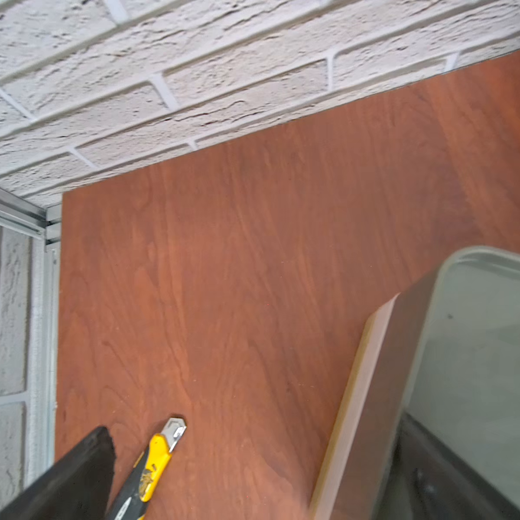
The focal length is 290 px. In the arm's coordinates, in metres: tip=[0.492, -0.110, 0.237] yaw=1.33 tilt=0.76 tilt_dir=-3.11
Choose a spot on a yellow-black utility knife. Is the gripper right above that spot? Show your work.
Yellow-black utility knife: pixel (141, 490)
Where the gripper would land: (311, 375)
Offset right in the image ~ -0.181 m
Offset up in the image ~ -0.108 m
Image right, in the arm's axes = (cos(yaw), sin(yaw)) = (cos(1.33), sin(1.33)) = (0.238, 0.971)
Image up, in the arm's axes = (-sin(yaw), cos(yaw)) = (-0.971, 0.238)
Move = offset right * image right + offset up * image up = -0.181 * (0.238, 0.971) + (-0.108) * (-0.971, 0.238) = (0.062, -0.201) m
Target = tip + move = (0.492, -0.110) + (0.062, -0.201) = (0.554, -0.311) m
Length of the move = sqrt(0.062**2 + (-0.201)**2) = 0.210 m
Lined up (within 0.02 m)? 0.210 >= 0.02, so no
